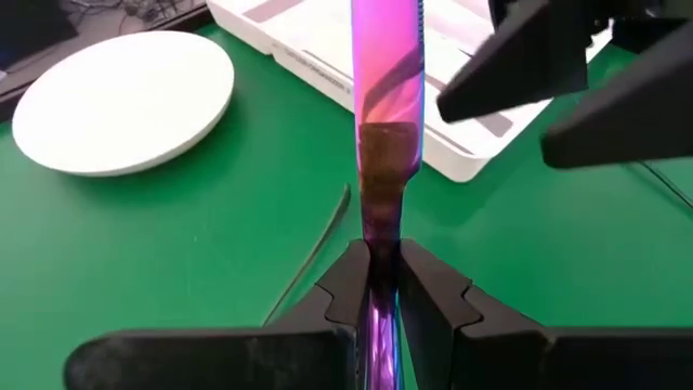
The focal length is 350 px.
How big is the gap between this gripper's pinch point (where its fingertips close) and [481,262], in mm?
167

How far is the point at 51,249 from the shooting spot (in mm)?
264

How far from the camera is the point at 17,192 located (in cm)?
29.5

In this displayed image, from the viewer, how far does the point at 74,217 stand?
0.919 feet

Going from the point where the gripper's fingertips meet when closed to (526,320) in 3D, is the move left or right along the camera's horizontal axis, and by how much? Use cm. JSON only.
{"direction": "right", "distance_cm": 2.1}

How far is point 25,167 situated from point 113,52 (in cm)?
14.4

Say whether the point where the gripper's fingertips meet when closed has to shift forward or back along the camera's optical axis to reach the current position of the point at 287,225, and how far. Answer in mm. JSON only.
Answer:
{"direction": "forward", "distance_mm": 163}

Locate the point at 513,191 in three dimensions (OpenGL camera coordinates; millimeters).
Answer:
(134, 6, -286)

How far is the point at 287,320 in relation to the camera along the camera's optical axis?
60 mm

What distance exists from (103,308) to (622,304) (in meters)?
0.351

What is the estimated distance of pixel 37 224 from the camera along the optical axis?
0.908 ft

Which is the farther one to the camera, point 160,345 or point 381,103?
point 381,103

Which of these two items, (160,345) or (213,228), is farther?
(213,228)

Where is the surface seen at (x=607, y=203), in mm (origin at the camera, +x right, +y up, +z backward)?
(206, -4, -277)

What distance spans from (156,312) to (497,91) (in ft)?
0.799

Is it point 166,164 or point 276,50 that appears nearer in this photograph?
point 166,164

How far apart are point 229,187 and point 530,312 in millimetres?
244

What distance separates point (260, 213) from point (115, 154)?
0.487 feet

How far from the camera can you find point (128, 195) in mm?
292

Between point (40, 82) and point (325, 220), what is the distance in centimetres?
31.3

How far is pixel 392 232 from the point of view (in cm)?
10.4

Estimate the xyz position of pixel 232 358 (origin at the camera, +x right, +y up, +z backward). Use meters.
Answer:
(-0.012, -0.016, -0.035)

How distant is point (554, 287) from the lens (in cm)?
24.0

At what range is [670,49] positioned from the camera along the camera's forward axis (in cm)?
7.7

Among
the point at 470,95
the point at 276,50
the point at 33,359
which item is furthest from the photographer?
the point at 276,50

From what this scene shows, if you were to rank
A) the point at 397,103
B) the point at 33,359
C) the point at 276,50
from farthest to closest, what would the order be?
the point at 276,50, the point at 33,359, the point at 397,103

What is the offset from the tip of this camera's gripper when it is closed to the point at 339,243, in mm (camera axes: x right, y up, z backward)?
(-18, -14, -153)
